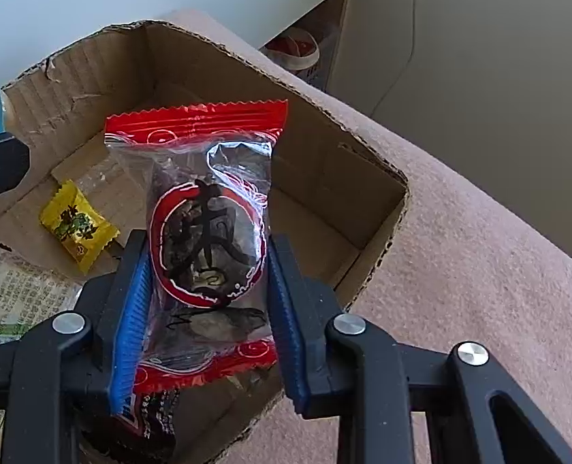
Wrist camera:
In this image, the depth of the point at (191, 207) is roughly 0.102 m.
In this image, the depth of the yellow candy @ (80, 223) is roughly 0.182 m.
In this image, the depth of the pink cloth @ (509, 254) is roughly 0.216 m.
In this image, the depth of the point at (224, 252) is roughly 0.104 m.
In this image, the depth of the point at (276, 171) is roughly 0.210 m.
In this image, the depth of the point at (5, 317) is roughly 0.132 m.
